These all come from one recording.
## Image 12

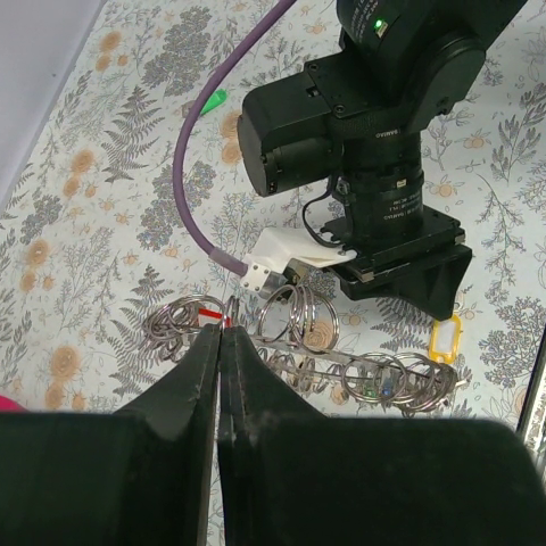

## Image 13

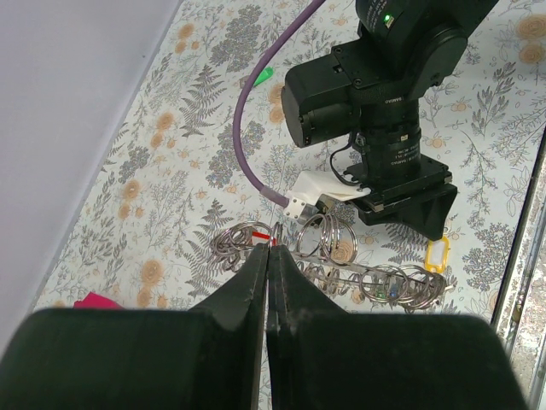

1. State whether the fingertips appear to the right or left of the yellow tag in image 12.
left
